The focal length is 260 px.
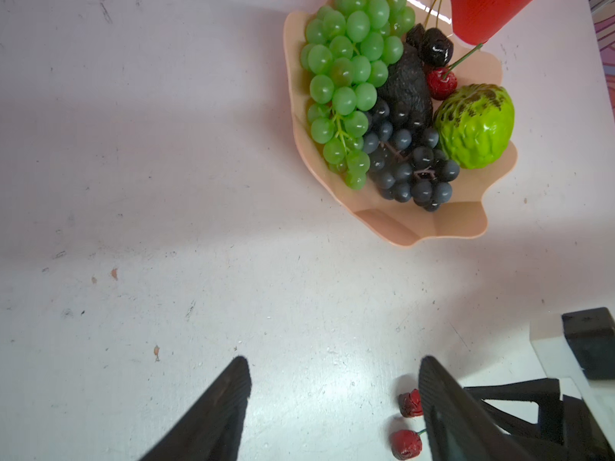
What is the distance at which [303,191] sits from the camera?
0.255 metres

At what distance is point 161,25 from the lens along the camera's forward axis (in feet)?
0.774

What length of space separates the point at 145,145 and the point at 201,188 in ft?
0.168

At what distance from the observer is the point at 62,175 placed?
207 mm

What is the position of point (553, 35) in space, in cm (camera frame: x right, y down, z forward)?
(44.1, -32.6, 41.4)

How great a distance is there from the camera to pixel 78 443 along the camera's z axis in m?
0.194

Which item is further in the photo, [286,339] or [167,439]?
[286,339]

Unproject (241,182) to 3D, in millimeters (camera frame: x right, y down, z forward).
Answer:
(-58, -41, 240)

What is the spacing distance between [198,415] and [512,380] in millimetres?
395

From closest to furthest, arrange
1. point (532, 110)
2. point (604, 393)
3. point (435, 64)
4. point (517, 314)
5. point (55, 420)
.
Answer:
1. point (604, 393)
2. point (55, 420)
3. point (435, 64)
4. point (517, 314)
5. point (532, 110)

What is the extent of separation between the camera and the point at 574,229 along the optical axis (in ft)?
1.220

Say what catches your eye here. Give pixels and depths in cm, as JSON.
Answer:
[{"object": "bowl", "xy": [422, 229], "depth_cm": 23.3}]

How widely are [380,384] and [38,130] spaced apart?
34.5 centimetres

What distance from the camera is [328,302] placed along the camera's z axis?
25.1 cm

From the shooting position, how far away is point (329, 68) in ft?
0.623

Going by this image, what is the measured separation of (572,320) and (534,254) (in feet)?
0.785

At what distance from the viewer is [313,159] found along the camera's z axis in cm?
19.6

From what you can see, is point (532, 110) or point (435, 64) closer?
point (435, 64)
